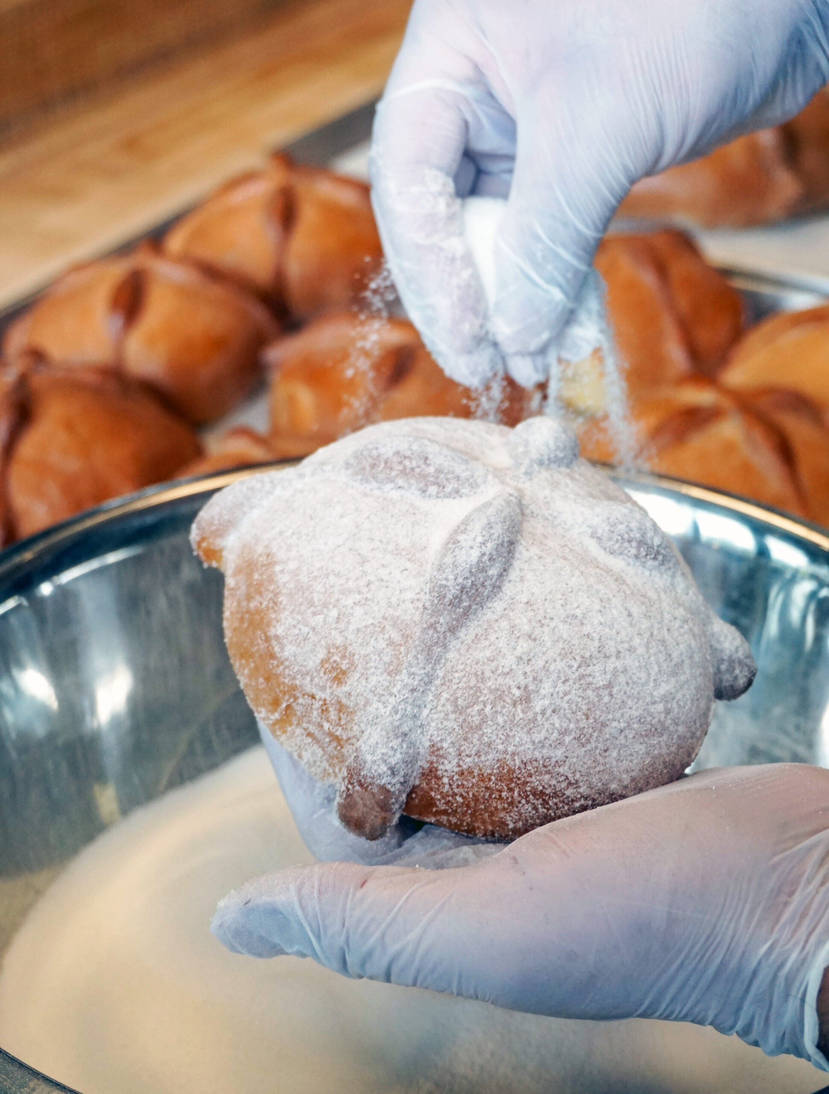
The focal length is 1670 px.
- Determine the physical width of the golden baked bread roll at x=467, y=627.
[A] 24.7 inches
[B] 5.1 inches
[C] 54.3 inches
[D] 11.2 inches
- [B] 5.1 inches
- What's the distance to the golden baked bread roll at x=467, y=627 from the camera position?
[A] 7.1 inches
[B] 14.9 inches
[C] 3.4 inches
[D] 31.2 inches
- [B] 14.9 inches
